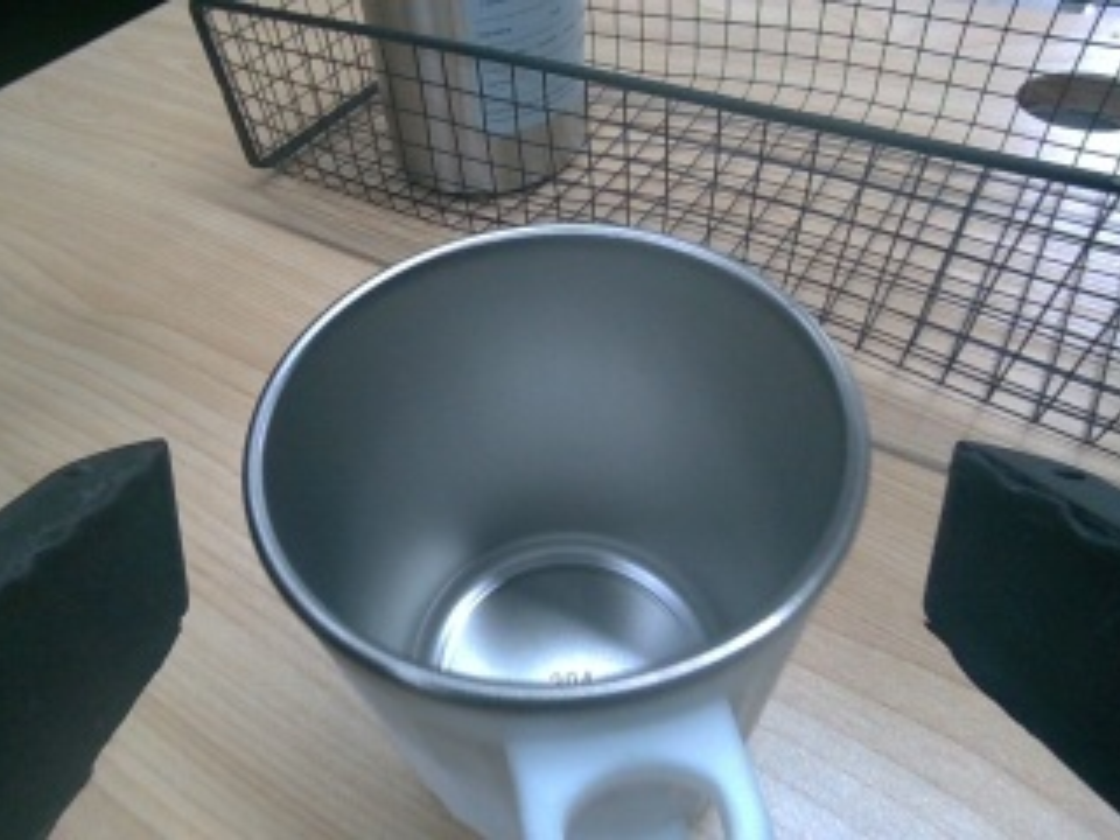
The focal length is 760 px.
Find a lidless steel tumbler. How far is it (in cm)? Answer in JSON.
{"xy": [484, 113], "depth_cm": 28.8}
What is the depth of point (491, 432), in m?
0.157
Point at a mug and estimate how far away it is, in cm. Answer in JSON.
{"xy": [554, 449], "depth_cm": 16.0}
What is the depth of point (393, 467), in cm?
14.7
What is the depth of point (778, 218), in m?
0.289
